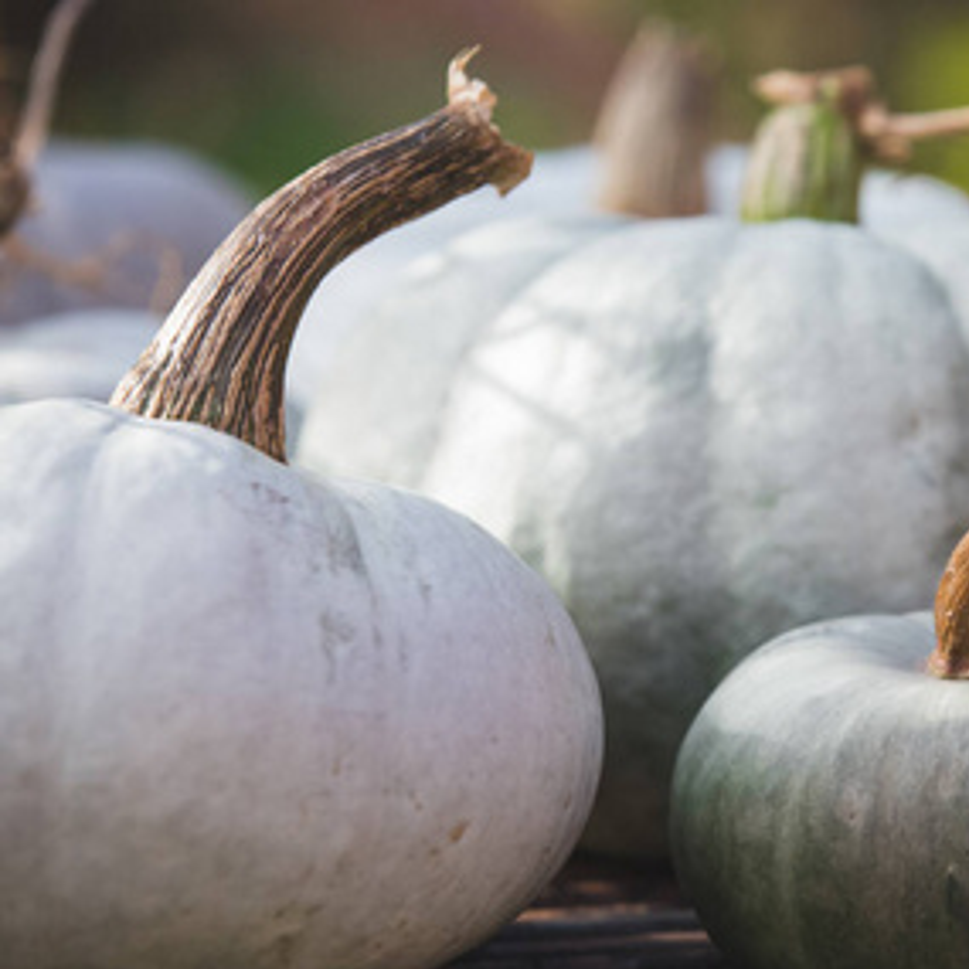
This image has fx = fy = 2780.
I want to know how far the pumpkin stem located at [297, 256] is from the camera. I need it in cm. approx. 62.0 centimetres
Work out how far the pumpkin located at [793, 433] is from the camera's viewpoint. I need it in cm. approx. 72.9 centimetres
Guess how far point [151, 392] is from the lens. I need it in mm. approx. 608 millimetres
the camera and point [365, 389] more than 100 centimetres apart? nope
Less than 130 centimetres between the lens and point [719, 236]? yep
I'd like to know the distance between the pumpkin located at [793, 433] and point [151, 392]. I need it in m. approx. 0.187 metres
